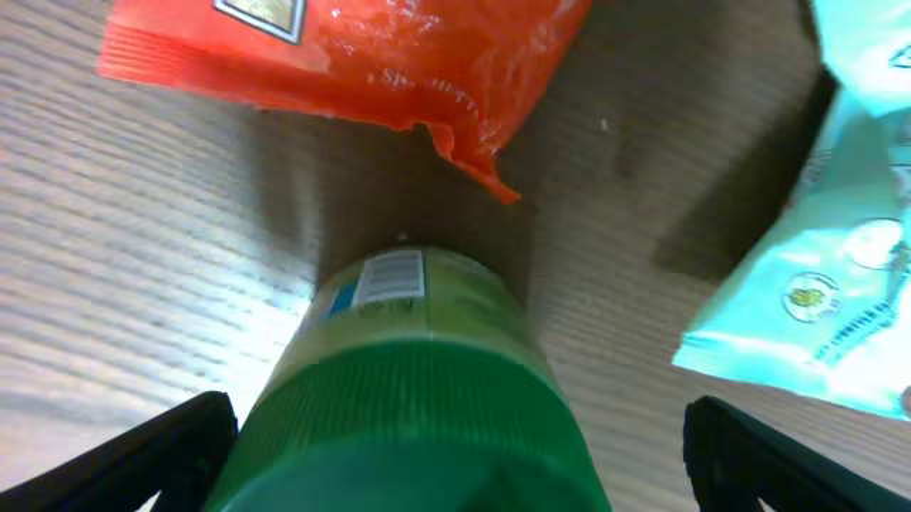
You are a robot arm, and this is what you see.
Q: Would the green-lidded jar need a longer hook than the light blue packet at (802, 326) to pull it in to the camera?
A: no
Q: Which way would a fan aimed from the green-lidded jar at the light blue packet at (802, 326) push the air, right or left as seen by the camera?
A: right
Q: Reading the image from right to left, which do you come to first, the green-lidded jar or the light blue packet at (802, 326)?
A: the light blue packet
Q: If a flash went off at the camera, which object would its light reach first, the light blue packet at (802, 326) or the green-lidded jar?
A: the green-lidded jar
